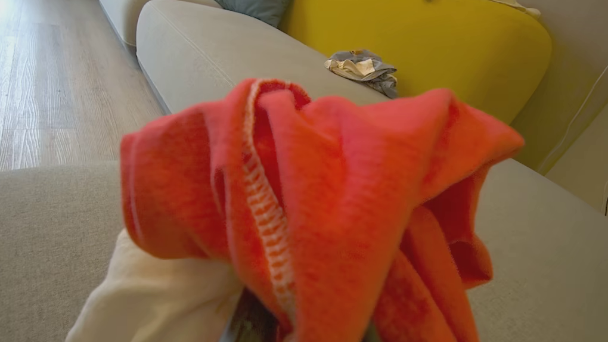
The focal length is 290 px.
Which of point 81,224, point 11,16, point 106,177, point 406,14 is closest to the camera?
point 81,224

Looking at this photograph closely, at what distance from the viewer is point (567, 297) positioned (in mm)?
311

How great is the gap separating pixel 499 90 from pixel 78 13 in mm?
2341

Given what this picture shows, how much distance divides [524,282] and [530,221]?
16.7 centimetres

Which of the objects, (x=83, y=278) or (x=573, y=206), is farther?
(x=573, y=206)

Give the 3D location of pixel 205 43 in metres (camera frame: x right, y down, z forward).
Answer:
(-0.270, -0.348, 0.822)

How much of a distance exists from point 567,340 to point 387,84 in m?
0.686

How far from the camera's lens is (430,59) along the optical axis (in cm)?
88.1

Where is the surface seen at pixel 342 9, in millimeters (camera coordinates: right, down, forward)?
(139, -585, 1111)

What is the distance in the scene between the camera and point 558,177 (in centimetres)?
106.3

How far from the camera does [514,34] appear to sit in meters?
0.795

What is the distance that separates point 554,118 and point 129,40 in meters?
1.643

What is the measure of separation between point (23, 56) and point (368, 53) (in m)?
1.390

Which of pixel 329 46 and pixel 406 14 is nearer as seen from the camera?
pixel 406 14

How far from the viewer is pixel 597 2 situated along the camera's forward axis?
0.813m

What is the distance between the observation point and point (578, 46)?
857mm

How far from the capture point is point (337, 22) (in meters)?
1.120

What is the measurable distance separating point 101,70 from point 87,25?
2.296ft

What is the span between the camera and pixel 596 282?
1.166ft

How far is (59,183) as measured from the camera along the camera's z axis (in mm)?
263

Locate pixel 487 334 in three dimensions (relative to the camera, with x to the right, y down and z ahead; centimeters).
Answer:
(15.2, 13.5, 23.8)

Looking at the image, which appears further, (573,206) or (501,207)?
(573,206)

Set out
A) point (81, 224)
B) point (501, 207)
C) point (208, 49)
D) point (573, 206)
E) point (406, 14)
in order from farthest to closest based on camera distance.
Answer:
point (406, 14) > point (208, 49) > point (573, 206) > point (501, 207) > point (81, 224)
